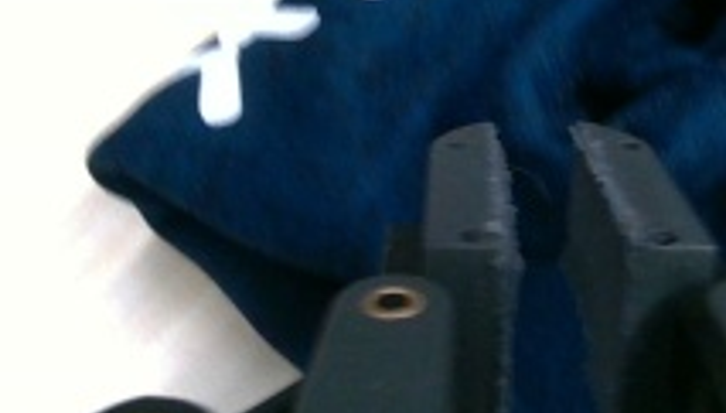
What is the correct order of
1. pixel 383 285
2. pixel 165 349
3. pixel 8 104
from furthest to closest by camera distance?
1. pixel 8 104
2. pixel 165 349
3. pixel 383 285

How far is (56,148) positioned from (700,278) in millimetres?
212

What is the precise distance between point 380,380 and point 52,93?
0.219 m

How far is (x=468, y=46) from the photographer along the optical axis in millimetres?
215

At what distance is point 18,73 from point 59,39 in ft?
0.058

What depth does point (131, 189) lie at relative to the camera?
0.650 ft

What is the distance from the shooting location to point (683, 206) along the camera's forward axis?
0.082 metres

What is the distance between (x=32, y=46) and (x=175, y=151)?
100mm

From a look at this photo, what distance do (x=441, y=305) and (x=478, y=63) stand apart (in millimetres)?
154

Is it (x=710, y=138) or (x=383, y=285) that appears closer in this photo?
(x=383, y=285)

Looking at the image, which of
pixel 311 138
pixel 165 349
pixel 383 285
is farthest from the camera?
pixel 165 349

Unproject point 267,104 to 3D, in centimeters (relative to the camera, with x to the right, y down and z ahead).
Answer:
(-2.4, -2.7, 19.7)

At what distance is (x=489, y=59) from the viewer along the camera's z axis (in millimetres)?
216

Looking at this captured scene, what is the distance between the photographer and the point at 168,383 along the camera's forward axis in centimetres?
20.8

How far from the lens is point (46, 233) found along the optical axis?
227mm

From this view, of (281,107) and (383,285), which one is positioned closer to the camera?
(383,285)

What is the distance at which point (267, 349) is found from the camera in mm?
212

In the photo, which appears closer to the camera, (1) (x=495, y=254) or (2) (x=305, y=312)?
(1) (x=495, y=254)

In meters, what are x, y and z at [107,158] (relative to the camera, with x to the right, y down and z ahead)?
(-0.064, -0.013, 0.197)

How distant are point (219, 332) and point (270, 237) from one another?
0.143 ft

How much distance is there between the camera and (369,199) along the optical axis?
18.5 cm

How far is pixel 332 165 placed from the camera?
188 millimetres

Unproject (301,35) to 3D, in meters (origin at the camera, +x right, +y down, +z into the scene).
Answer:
(-0.016, -0.047, 0.204)
